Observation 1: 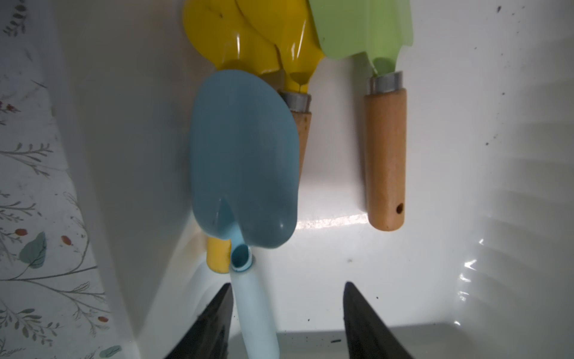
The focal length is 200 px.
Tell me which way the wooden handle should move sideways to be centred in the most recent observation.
left
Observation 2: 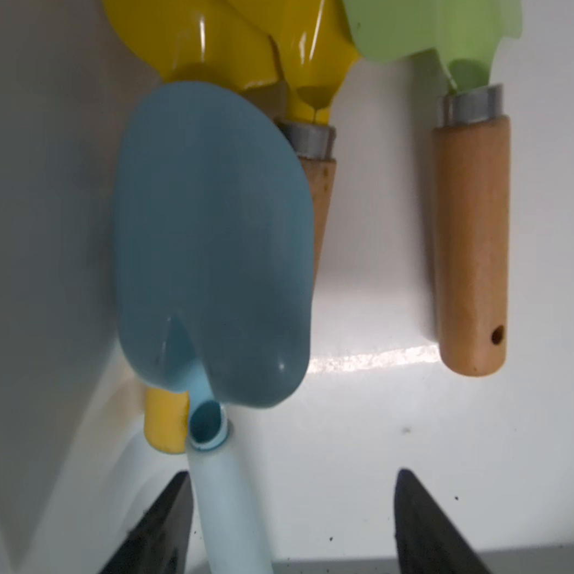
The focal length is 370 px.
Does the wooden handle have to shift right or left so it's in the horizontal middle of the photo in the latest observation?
left
